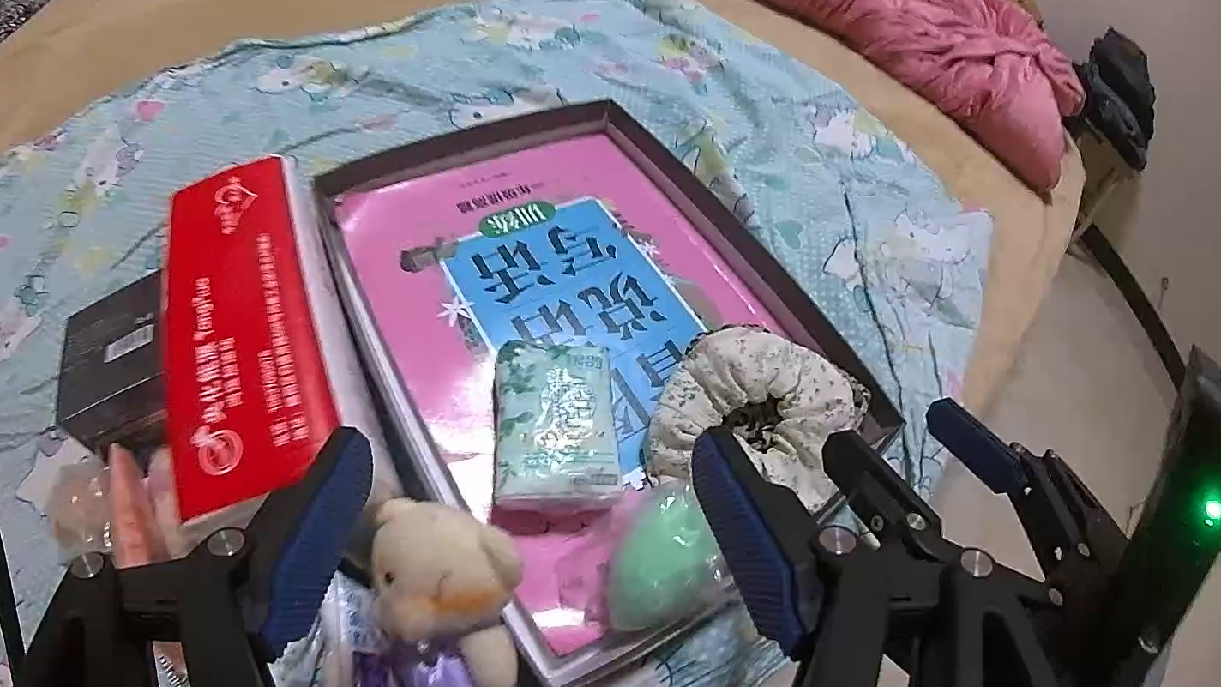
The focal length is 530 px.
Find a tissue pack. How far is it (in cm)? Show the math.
Pixel: (556, 424)
Opposite edges: (496, 426), (613, 427)
Size in pixels = √((613 − 496)² + (427 − 426)²) = 117 px
Real size ≈ 5.0 cm
Distance = focal length × real size / size in pixels = 530 × 5.0 / 117 = 22.6 cm
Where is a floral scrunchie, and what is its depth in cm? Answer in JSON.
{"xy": [754, 394], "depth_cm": 22.7}
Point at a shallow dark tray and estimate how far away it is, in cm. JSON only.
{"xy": [712, 208], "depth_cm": 32.3}
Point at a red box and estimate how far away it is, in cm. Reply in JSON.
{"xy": [240, 331], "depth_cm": 17.8}
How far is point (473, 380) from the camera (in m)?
0.260
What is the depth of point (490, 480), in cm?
23.1
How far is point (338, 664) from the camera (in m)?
0.143
